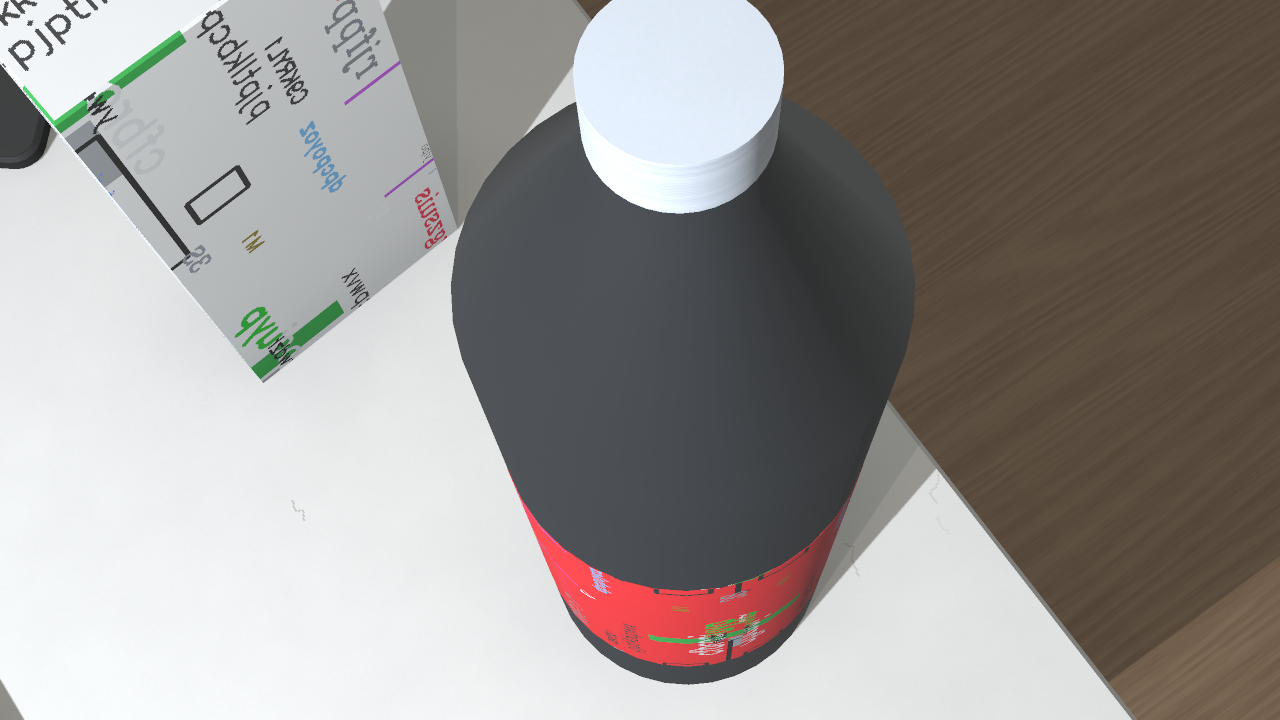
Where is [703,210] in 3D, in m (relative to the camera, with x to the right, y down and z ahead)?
(0.009, -0.022, 0.230)

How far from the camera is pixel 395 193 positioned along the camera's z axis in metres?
0.502

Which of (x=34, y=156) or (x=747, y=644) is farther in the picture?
(x=34, y=156)

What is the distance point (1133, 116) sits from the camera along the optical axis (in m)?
1.341

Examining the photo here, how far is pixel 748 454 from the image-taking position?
272mm

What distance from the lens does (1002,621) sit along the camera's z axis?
502 millimetres

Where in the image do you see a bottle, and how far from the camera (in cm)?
[683,335], 25.2 cm

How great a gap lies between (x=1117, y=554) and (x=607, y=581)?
938mm

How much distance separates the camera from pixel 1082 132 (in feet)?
4.388

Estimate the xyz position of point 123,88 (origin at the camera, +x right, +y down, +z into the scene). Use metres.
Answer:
(-0.123, -0.064, 0.368)

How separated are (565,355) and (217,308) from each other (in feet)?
0.799

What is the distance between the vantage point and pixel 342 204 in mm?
483

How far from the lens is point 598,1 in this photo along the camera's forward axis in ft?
4.582

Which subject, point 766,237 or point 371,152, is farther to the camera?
point 371,152

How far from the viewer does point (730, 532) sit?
302mm

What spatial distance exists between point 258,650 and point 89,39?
0.220 metres

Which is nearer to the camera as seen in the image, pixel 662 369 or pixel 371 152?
pixel 662 369

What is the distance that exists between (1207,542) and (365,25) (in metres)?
0.978
